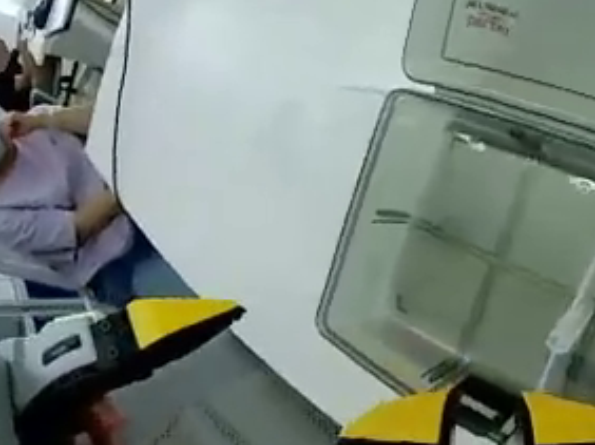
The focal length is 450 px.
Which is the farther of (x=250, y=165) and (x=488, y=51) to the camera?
(x=250, y=165)

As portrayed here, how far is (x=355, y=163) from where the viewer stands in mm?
251

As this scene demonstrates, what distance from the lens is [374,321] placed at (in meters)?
0.223

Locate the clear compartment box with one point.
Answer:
(551, 285)

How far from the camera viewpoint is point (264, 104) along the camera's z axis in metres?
0.318

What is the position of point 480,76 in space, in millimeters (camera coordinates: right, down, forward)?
(71, -59, 160)

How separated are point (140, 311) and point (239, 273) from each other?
0.155 meters

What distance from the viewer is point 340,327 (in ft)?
0.673

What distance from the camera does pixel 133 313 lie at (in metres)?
0.179

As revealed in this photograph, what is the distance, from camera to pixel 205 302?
0.180 m

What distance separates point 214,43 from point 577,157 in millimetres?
332

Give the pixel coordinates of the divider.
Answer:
[591, 298]

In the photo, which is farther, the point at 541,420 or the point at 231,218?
the point at 231,218

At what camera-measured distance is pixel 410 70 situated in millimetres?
174

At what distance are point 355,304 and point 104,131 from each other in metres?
0.532

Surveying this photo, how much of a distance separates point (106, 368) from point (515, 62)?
0.209 meters

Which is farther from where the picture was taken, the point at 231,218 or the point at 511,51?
the point at 231,218

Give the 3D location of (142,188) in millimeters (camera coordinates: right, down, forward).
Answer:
(-176, -33, 474)

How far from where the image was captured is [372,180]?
18.9cm
